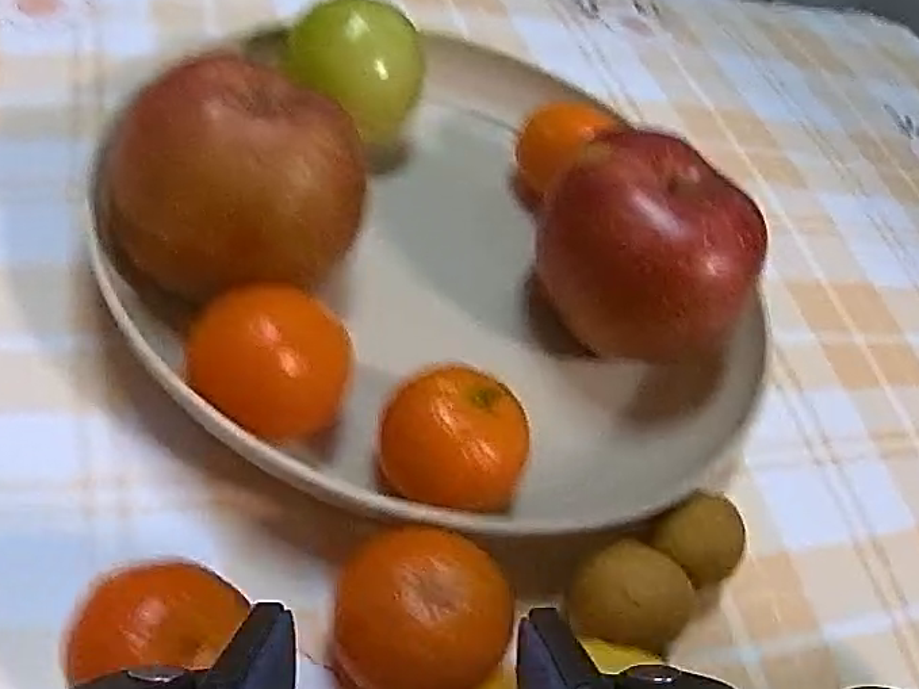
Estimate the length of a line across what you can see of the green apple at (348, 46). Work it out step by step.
Actual span: about 4.3 cm
Edges: (307, 11), (415, 104)
Apparent span = sqrt((415 - 307)^2 + (104 - 11)^2) = 143 px
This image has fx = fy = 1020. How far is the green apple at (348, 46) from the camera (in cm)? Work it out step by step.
Distance = focal length * actual span / apparent span = 1020 * 4.3 / 143 = 30.7 cm
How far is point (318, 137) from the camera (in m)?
0.23
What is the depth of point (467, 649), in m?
0.20
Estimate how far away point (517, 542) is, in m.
0.24
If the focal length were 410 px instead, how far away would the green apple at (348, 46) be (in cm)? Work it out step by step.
Distance = focal length * actual span / apparent span = 410 * 4.3 / 143 = 12.3 cm
